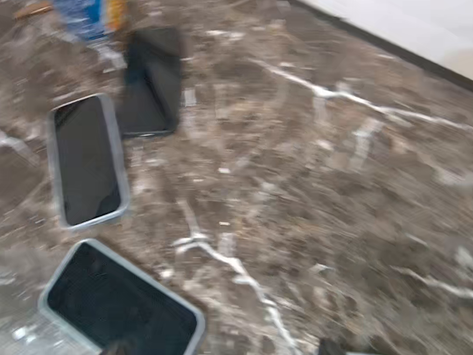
(1) Any idea how wide the black phone at (149, 110) is?
Solution: 0.073 m.
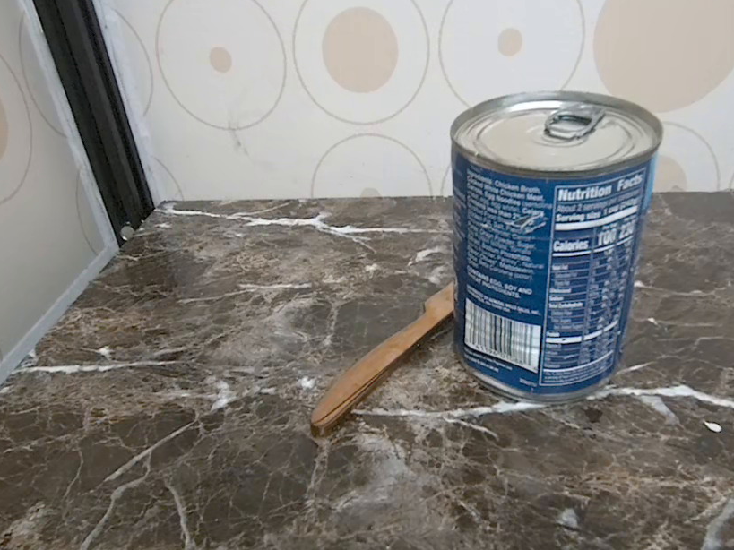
(2) Any idea how wide the can is?
Solution: 0.077 m.
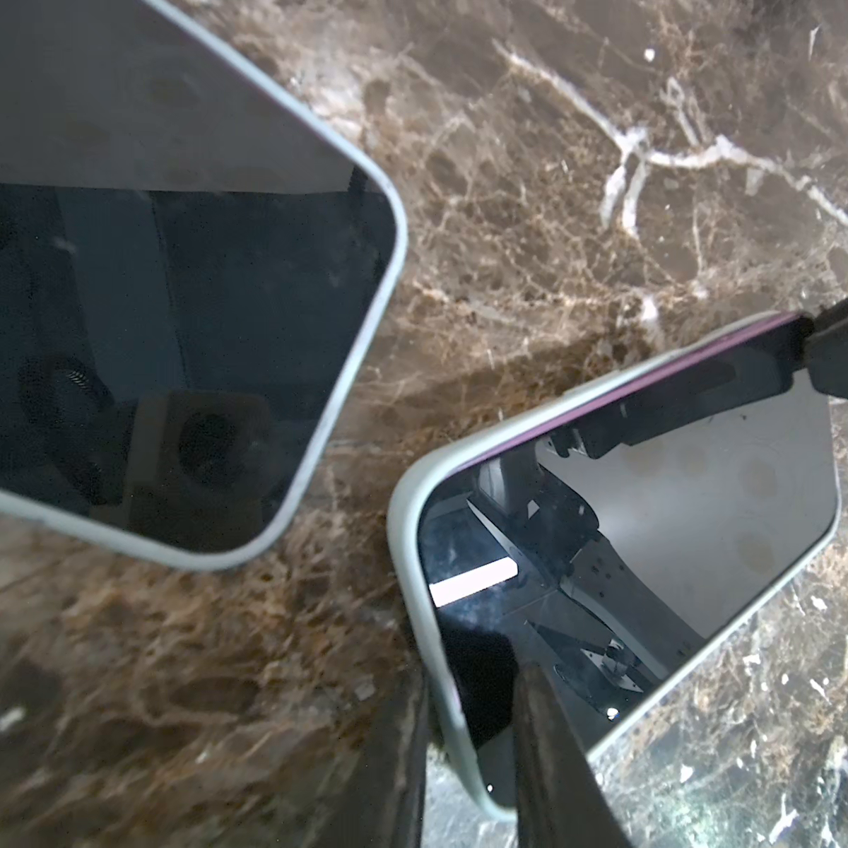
(3) Any idea how wide the phone at (597, 531) is?
Solution: 0.075 m.
